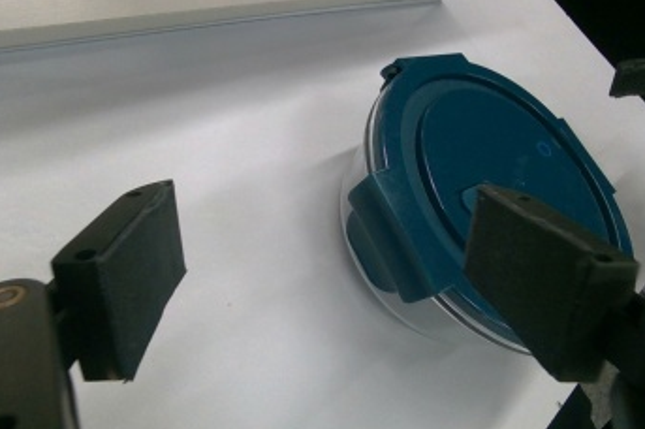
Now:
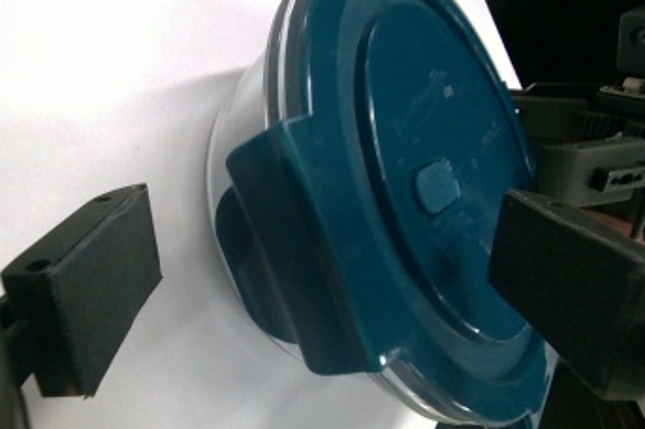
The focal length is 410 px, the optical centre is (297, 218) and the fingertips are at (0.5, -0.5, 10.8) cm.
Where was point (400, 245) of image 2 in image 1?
[453, 232]
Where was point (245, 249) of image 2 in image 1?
[362, 241]
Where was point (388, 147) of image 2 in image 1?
[440, 181]
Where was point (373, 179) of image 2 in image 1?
[431, 197]
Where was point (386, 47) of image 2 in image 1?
[436, 124]
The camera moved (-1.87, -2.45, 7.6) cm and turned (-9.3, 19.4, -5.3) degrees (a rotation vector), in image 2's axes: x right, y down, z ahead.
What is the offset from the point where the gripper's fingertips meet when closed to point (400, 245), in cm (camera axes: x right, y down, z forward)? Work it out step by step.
Match in image 1: (453, 232)
Lens distortion: small
With the camera's turn undone = (453, 232) rotated by (9.3, -19.4, 5.3) degrees = (309, 173)
Shift in x = 309 − 400 = -91 px
Pixels from centre = 309 − 297 = 12 px
Depth = (focal length × move right − pixels from centre × move ahead) / shift = (410 × (-1.87) − 12 × 7.6) / (-91) = (-766.7 − 91.2) / (-91) = -857.9 / (-91) = 9.4 cm
Right of the camera = (x − centre x) × depth / focal length = (400 − 297) × 9.4 / 410 = 2.4 cm
Down from the camera = (y − centre y) × depth / focal length = (245 − 218) × 9.4 / 410 = 0.6 cm
From the fingertips = (right, down, depth) − fingertips = (2.4, 0.6, 9.4) − (0.5, -0.5, 10.8) = (1.9, 1.1, -1.4) cm
If I closed now, would that point be between the fingertips? yes
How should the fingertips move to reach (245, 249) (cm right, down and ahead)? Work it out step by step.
Match in image 1: (362, 241)
Lens distortion: small
With the camera's turn undone = (362, 241) rotated by (9.3, -19.4, 5.3) degrees = (222, 173)
Shift in y = 173 − 249 = -76 px
Pixels from centre = 173 − 218 = -45 px
Depth = (focal length × move down − pixels from centre × move ahead) / shift = (410 × (-2.45) − (-45) × 7.6) / (-76) = (-1004.5 − (-342)) / (-76) = -662.5 / (-76) = 8.7 cm
Right of the camera = (x − centre x) × depth / focal length = (245 − 297) × 8.7 / 410 = -1.1 cm
Down from the camera = (y − centre y) × depth / focal length = (249 − 218) × 8.7 / 410 = 0.7 cm
From the fingertips = (right, down, depth) − fingertips = (-1.1, 0.7, 8.7) − (0.5, -0.5, 10.8) = (-1.6, 1.2, -2.1) cm
If I closed now, would that point be between the fingertips? yes
